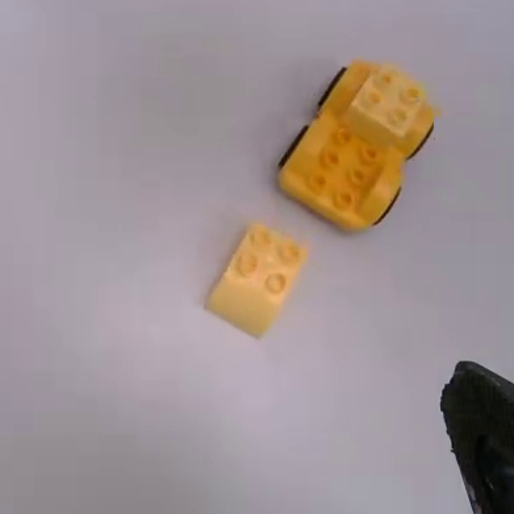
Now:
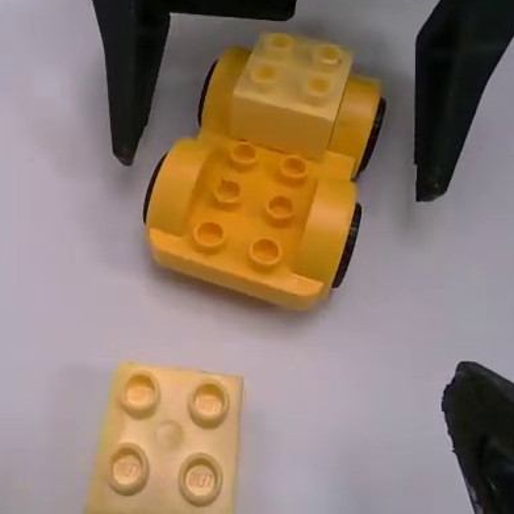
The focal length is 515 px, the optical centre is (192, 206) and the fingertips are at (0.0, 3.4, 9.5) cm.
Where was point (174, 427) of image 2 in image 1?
[272, 258]
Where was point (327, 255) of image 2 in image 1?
[376, 210]
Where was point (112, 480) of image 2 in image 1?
[239, 268]
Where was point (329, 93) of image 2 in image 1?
[405, 121]
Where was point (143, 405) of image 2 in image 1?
[262, 243]
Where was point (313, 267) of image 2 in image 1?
[366, 214]
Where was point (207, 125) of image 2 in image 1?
[325, 111]
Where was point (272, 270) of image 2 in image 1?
[345, 210]
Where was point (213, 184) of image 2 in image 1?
[325, 153]
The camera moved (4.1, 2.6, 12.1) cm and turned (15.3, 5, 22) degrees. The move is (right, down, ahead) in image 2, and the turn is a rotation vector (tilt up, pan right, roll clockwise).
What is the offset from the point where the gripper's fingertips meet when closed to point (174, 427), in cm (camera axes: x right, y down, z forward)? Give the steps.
In image 1: (272, 258)
Lens distortion: small
Corrected for the turn = (272, 258) rotated by (-15.3, -5, -22) degrees = (272, 372)
Disparity in x = 272 − 174 = 98 px
Pixels from centre = 272 − 192 = 80 px
Depth = (focal length × move right − pixels from centre × move ahead) ÷ disparity = (515 × 4.1 − 80 × 12.1) ÷ 98 = (2111.5 − 968) ÷ 98 = 1143.5 ÷ 98 = 11.7 cm
Right of the camera = (x − centre x) × depth ÷ focal length = (174 − 192) × 11.7 ÷ 515 = -0.4 cm
Down from the camera = (y − centre y) × depth ÷ focal length = (427 − 206) × 11.7 ÷ 515 = 5.0 cm
Offset = (right, down, depth) − fingertips = (-0.4, 5.0, 11.7) − (0.0, 3.4, 9.5) = (-0.4, 1.6, 2.2) cm
Between the fingers? no
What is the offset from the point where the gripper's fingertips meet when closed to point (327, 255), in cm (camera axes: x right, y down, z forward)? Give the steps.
In image 1: (376, 210)
Lens distortion: small
Corrected for the turn = (376, 210) rotated by (-15.3, -5, -22) degrees = (345, 284)
Disparity in y = 284 − 255 = 29 px
Pixels from centre = 284 − 206 = 78 px
Depth = (focal length × move down − pixels from centre × move ahead) ÷ disparity = (515 × 2.6 − 78 × 12.1) ÷ 29 = (1339 − 943.8) ÷ 29 = 395.2 ÷ 29 = 13.6 cm
Right of the camera = (x − centre x) × depth ÷ focal length = (327 − 192) × 13.6 ÷ 515 = 3.6 cm
Down from the camera = (y − centre y) × depth ÷ focal length = (255 − 206) × 13.6 ÷ 515 = 1.3 cm
Offset = (right, down, depth) − fingertips = (3.6, 1.3, 13.6) − (0.0, 3.4, 9.5) = (3.6, -2.1, 4.1) cm
Between the fingers? no
